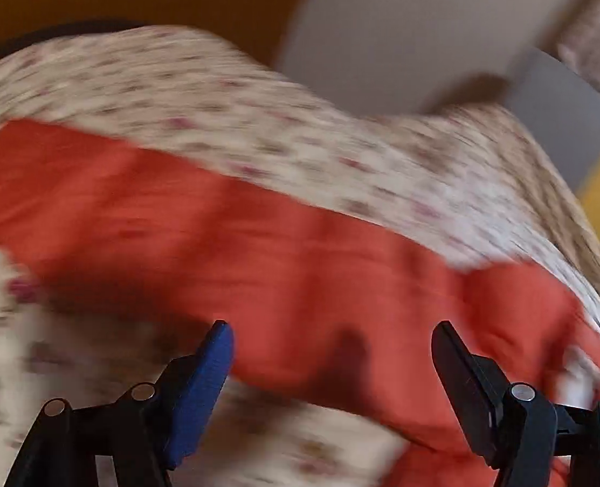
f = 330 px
Between the surface at (x=465, y=249) and the jacket at (x=205, y=227), what's closest to the camera?
=> the jacket at (x=205, y=227)
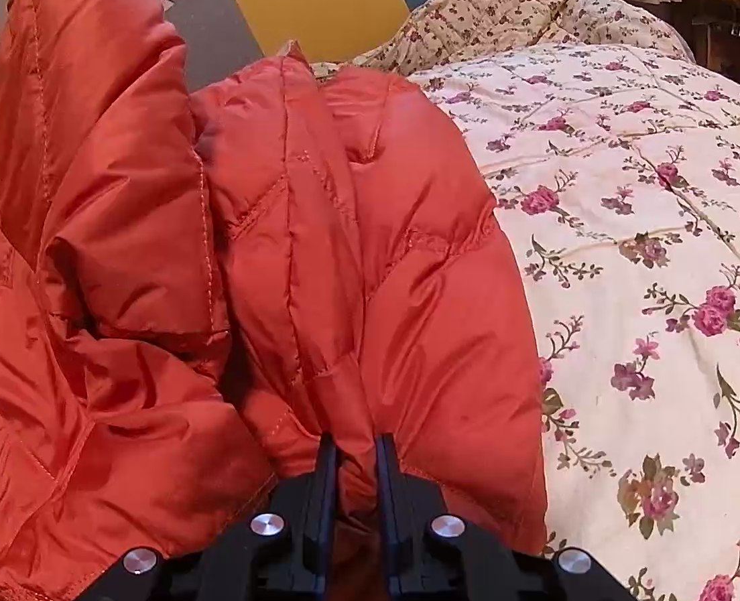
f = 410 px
Between the floral bedspread at (x=691, y=273) and the surface at (x=228, y=43), what's closest to the camera?
=> the floral bedspread at (x=691, y=273)
